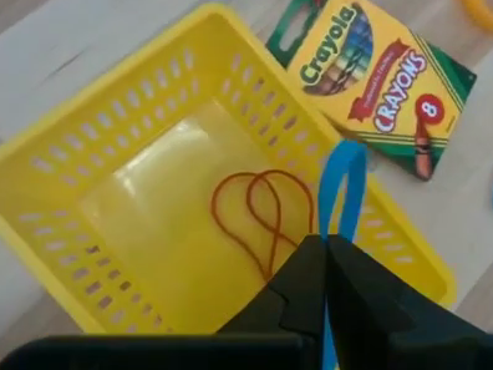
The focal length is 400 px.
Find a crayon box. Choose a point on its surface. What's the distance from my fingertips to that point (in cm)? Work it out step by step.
Where the fingertips would meet: at (327, 252), depth ≈ 11.0 cm
Crayon box: at (382, 82), depth ≈ 21.9 cm
Forward = object depth − fingertip depth = 21.9 − 11.0 = 10.9 cm
Right of the fingertips ≈ 4.0 cm
Down from the fingertips ≈ -7.3 cm
Straight-line distance = √(forward² + right² + down²) = √(10.9² + 4.0² + (-7.3)²) = 13.7 cm
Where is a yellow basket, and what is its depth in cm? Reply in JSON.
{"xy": [92, 188], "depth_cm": 18.3}
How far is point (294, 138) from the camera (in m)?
0.178
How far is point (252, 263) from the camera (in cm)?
20.0
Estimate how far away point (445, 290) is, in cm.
16.1
